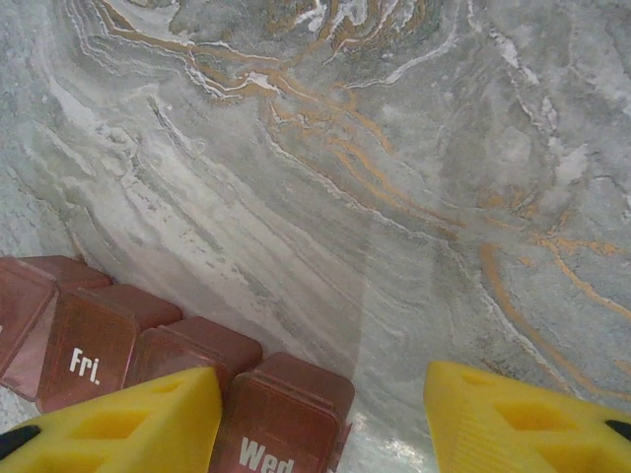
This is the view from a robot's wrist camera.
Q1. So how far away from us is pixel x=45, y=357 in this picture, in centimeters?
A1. 10.7 centimeters

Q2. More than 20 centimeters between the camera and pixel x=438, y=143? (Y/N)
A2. N

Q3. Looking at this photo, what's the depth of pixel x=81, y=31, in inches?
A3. 5.2 inches

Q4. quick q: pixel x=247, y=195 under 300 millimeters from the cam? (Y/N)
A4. Y

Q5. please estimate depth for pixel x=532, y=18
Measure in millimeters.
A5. 93 millimeters

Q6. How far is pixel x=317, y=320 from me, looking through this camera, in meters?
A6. 0.110 meters

